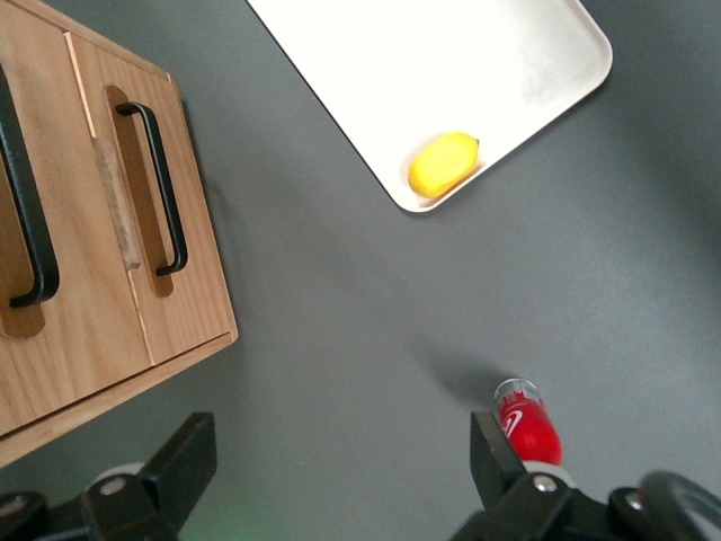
Q: Does the small yellow fruit at (448, 158) measure less than 29 mm from side to side? True or false?
A: False.
Q: how long the small yellow fruit at (448, 158) in real life
A: I'd say 80 mm.
Q: Could you estimate how far the small yellow fruit at (448, 158) is from the camera?
A: I'd say 437 mm.
Q: What depth would a depth sensor at the camera report for the black bar handle at (131, 107)?
A: The black bar handle at (131, 107) sits about 406 mm away.
